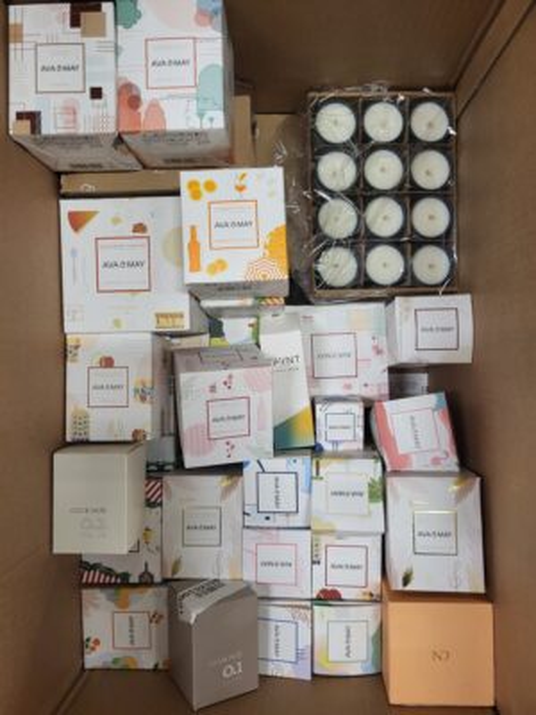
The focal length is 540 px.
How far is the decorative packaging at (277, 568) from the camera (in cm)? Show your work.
Opposite edges: (276, 529), (276, 599)
Actual size ~ 7.4 cm
Apparent size = 599 - 529 = 70 px
Distance = focal length * actual size / apparent size = 540 * 7.4 / 70 = 57.1 cm
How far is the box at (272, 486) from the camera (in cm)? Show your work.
Opposite edges: (277, 455), (277, 528)
Actual size ~ 7.6 cm
Apparent size = 528 - 455 = 73 px
Distance = focal length * actual size / apparent size = 540 * 7.6 / 73 = 56.2 cm
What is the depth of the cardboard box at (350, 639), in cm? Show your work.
Opposite edges: (346, 603), (346, 676)
Actual size ~ 9.2 cm
Apparent size = 676 - 603 = 73 px
Distance = focal length * actual size / apparent size = 540 * 9.2 / 73 = 68.1 cm
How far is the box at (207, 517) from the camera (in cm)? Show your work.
Opposite edges: (202, 471), (202, 579)
Actual size ~ 14.8 cm
Apparent size = 579 - 471 = 108 px
Distance = focal length * actual size / apparent size = 540 * 14.8 / 108 = 74.0 cm
